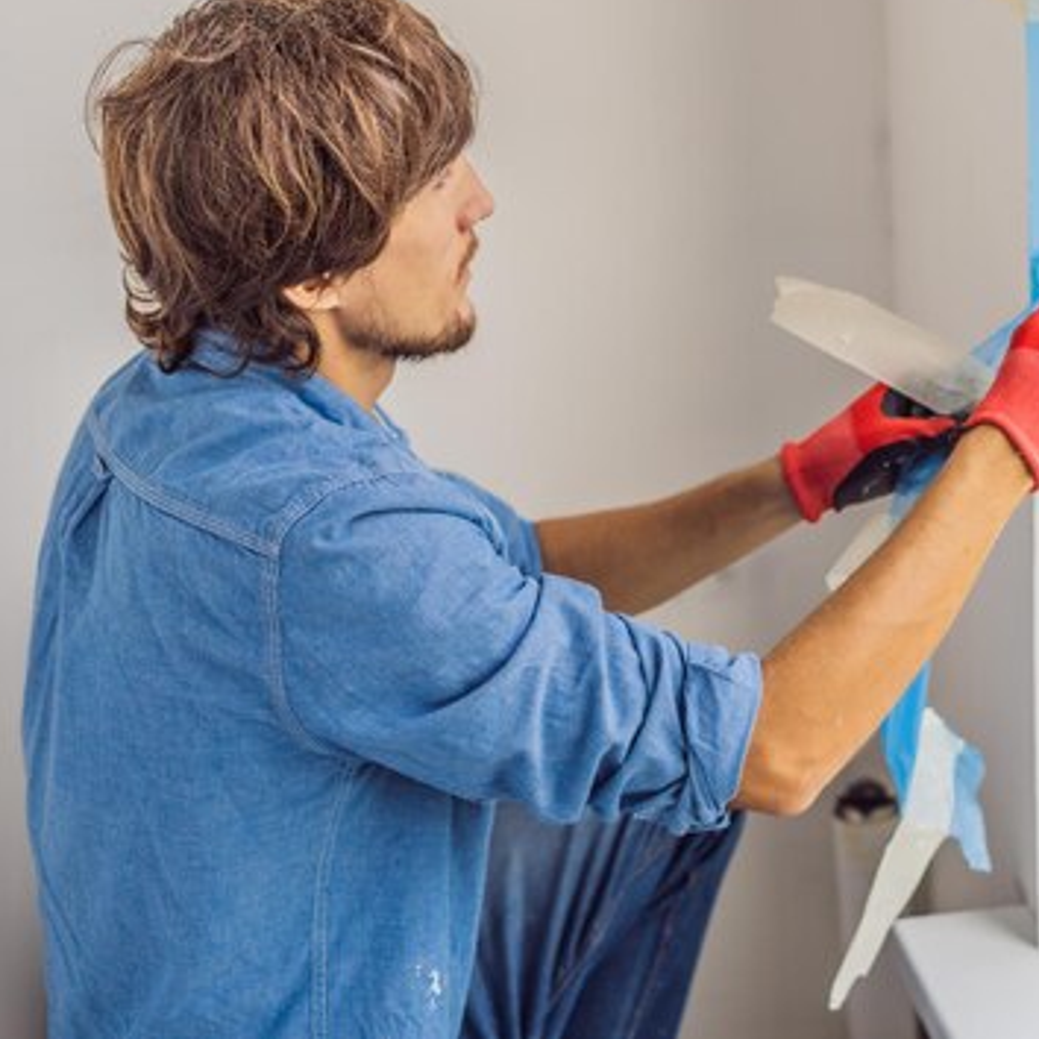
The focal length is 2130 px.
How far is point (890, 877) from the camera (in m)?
1.832
